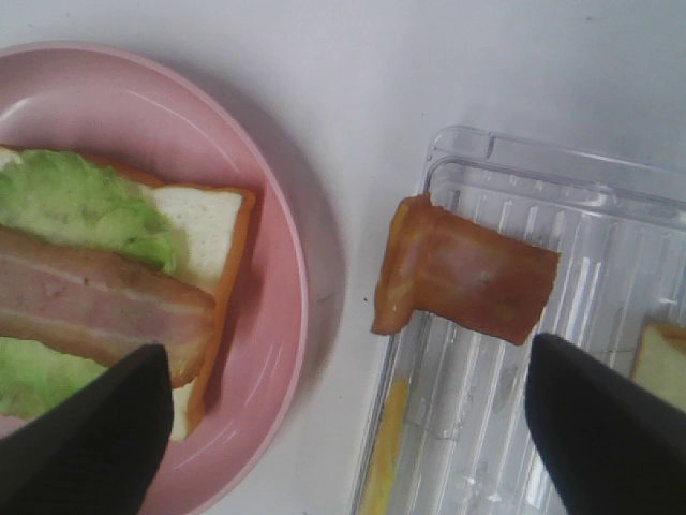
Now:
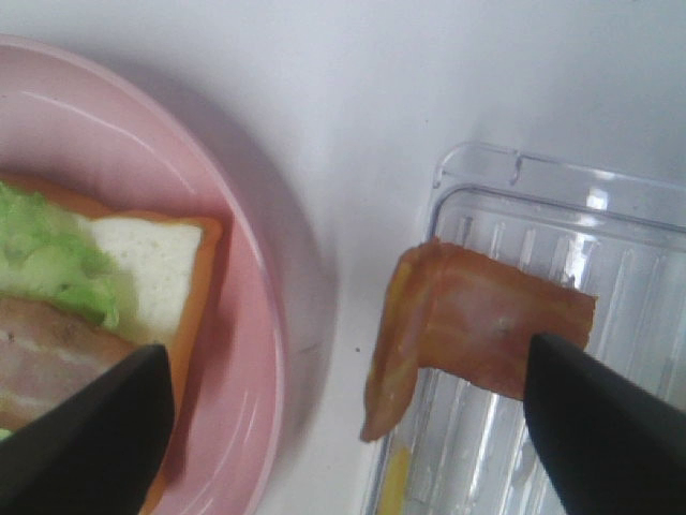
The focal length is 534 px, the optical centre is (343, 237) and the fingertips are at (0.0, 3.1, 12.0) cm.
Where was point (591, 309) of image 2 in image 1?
[555, 263]
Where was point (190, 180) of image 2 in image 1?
[232, 156]
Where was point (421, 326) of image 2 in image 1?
[416, 264]
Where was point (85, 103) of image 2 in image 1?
[146, 96]
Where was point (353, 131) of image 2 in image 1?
[362, 119]
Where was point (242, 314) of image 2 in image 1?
[272, 269]
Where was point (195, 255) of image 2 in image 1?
[236, 217]
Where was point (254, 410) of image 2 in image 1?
[281, 345]
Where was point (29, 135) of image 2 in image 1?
[99, 122]
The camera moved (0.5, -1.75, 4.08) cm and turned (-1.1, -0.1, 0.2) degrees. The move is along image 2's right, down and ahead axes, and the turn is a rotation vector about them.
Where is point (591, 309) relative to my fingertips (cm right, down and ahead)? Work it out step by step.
In image 1: (555, 263)
Lens distortion: small
With the camera's turn undone = (555, 263) rotated by (1.1, 0.1, -0.2) degrees = (556, 252)
Shift in y = 252 - 309 = -57 px
Pixels from centre = 252 - 237 = 15 px
Depth = (focal length · move down - pixels from centre · move ahead) / shift = (534 · (-1.75) - 15 · 4.08) / (-57) = (-934.5 - 61.2) / (-57) = -995.7 / (-57) = 17.5 cm
Right of the camera = (x - centre x) · depth / focal length = (591 - 343) · 17.5 / 534 = 8.1 cm
Down from the camera = (y - centre y) · depth / focal length = (309 - 237) · 17.5 / 534 = 2.4 cm
From the fingertips = (right, down, depth) - fingertips = (8.1, 2.4, 17.5) - (0.0, 3.1, 12.0) = (8.1, -0.7, 5.5) cm
Between the fingers? no
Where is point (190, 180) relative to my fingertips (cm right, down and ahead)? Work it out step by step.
In image 1: (232, 156)
Lens distortion: small
With the camera's turn undone = (232, 156) rotated by (1.1, 0.1, -0.2) degrees = (232, 146)
Shift in x = 232 - 190 = 42 px
Pixels from centre = 232 - 343 = -111 px
Depth = (focal length · move right - pixels from centre · move ahead) / shift = (534 · 0.5 - (-111) · 4.08) / 42 = (267 - (-452.88)) / 42 = 719.88 / 42 = 17.1 cm
Right of the camera = (x - centre x) · depth / focal length = (190 - 343) · 17.1 / 534 = -4.9 cm
Down from the camera = (y - centre y) · depth / focal length = (180 - 237) · 17.1 / 534 = -1.8 cm
From the fingertips = (right, down, depth) - fingertips = (-4.9, -1.8, 17.1) - (0.0, 3.1, 12.0) = (-4.9, -4.9, 5.1) cm
Between the fingers? no
